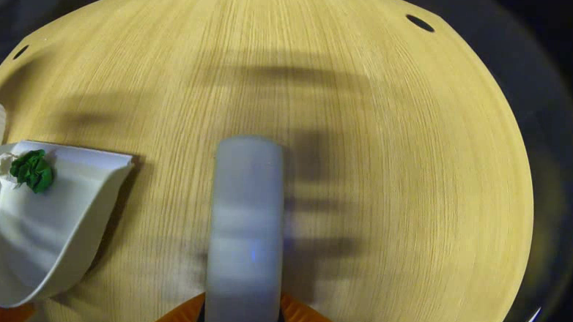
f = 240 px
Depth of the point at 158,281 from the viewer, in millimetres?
117

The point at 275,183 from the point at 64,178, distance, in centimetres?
17.3

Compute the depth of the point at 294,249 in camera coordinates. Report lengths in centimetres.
13.7

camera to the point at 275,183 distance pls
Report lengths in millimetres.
113

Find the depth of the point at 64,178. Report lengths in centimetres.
12.6

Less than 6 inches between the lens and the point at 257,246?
yes

